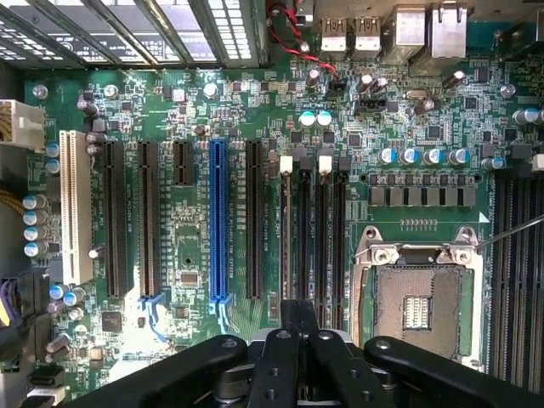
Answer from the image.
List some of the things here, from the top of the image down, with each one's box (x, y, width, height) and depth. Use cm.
green motherboard: [25, 23, 516, 375]; 18.8 cm
silver capacitor: [306, 69, 14, 19]; 18.0 cm
silver capacitor: [356, 74, 17, 20]; 17.9 cm
white plastic connector: [0, 99, 45, 51]; 17.6 cm
silver capacitor: [513, 108, 25, 18]; 18.4 cm
white expansion slot: [60, 130, 34, 155]; 18.2 cm
blue expansion slot: [209, 139, 20, 164]; 19.0 cm
black expansion slot: [246, 140, 18, 159]; 19.1 cm
black expansion slot: [173, 140, 21, 46]; 18.9 cm
black expansion slot: [138, 141, 24, 157]; 18.7 cm
black expansion slot: [103, 141, 25, 157]; 19.0 cm
silver capacitor: [448, 149, 21, 16]; 18.5 cm
white plastic connector: [280, 156, 13, 19]; 17.7 cm
white plastic connector: [319, 156, 13, 19]; 17.6 cm
black memory slot: [297, 169, 14, 131]; 19.3 cm
black expansion slot: [489, 171, 55, 222]; 19.4 cm
black memory slot: [332, 173, 16, 157]; 19.1 cm
black memory slot: [314, 173, 16, 154]; 18.9 cm
silver capacitor: [46, 333, 25, 21]; 19.7 cm
white plastic connector: [27, 386, 39, 20]; 19.8 cm

